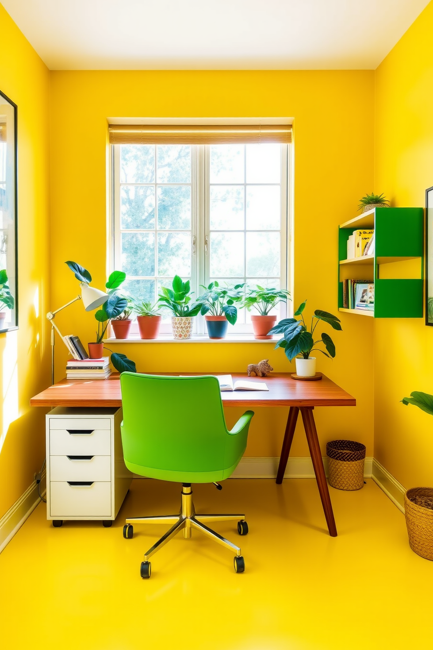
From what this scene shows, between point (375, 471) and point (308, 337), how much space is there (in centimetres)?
114

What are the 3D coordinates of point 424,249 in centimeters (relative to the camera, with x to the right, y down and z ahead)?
(107, -39, 230)

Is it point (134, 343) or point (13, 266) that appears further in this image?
point (134, 343)

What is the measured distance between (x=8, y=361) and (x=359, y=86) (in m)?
2.75

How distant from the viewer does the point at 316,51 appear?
2.73m

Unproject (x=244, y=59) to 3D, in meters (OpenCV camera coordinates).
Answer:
(0.18, -1.67, 2.81)

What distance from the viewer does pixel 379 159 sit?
289cm

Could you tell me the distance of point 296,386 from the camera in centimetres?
255

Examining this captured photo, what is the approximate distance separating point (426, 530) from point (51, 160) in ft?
9.95

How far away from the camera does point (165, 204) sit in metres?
3.14

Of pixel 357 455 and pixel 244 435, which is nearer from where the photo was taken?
pixel 244 435

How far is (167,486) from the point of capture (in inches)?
115

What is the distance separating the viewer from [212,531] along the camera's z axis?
83.4 inches

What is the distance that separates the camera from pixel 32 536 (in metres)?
2.31

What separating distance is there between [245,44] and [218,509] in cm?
273

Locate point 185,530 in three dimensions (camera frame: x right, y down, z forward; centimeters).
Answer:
(-16, 103, 225)

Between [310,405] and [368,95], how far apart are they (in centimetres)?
211

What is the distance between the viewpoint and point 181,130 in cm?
300

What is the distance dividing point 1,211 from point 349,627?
2360 millimetres

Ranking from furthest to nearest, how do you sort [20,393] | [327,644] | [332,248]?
[332,248], [20,393], [327,644]

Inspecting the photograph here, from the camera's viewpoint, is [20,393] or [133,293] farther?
[133,293]

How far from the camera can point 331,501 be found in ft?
8.87

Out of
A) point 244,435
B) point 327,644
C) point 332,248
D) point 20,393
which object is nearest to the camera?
point 327,644
